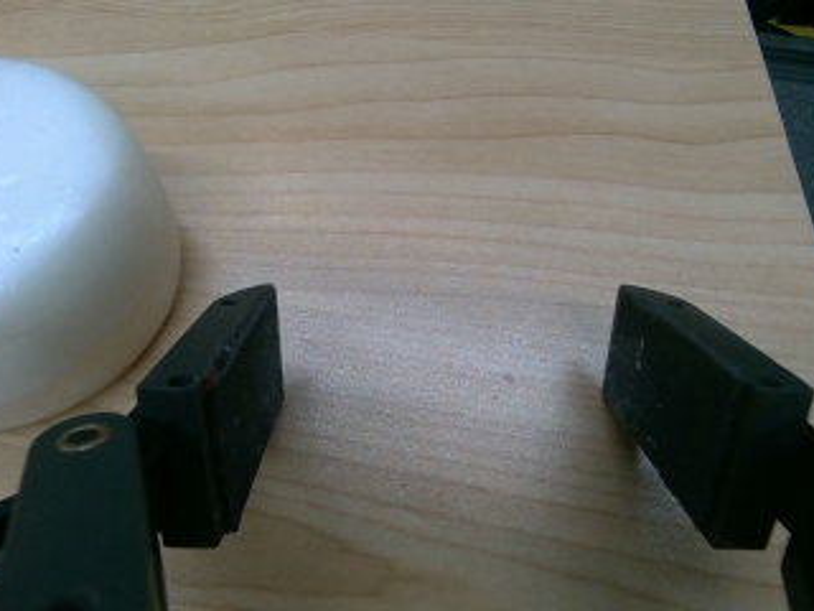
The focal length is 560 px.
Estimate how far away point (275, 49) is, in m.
0.156
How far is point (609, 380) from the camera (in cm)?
10.3
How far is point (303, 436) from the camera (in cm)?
10.3
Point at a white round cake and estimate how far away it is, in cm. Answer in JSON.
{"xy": [19, 235], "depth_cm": 8.1}
